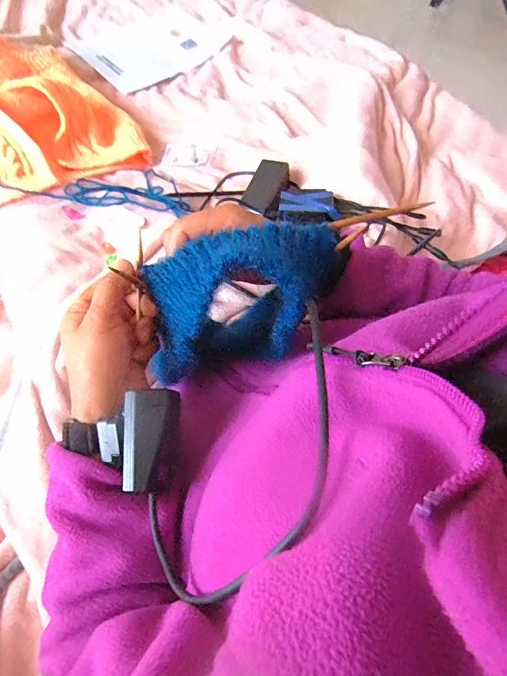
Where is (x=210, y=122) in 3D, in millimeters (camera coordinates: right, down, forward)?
(-75, -375, 809)

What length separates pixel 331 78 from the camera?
2.705 ft

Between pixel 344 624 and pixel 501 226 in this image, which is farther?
pixel 501 226

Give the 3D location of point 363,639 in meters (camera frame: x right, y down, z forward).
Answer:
(0.028, 0.076, 0.089)

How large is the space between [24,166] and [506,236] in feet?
2.428

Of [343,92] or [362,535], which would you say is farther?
[343,92]

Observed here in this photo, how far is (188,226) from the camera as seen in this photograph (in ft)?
1.052

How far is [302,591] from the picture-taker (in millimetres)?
104

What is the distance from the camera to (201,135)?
2.623 ft

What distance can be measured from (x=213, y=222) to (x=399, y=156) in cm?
52.8

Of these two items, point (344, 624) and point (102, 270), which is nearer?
point (344, 624)

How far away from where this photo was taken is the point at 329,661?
8.5 cm

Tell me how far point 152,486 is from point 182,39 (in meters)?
0.989

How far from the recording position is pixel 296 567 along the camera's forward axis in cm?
11.4

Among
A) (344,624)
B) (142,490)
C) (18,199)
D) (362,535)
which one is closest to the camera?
(344,624)

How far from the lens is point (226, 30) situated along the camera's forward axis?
3.192 ft

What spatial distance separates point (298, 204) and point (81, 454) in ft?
1.534

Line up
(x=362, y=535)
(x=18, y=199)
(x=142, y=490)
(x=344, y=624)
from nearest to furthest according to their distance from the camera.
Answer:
(x=344, y=624) < (x=362, y=535) < (x=142, y=490) < (x=18, y=199)

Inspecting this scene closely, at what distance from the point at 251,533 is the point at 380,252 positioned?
28.8 cm

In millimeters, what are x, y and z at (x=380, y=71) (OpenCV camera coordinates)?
(242, -482, 835)

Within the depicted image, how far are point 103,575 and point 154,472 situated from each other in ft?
0.238

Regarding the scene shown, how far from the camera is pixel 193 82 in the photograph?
886 millimetres

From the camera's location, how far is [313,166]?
2.372ft
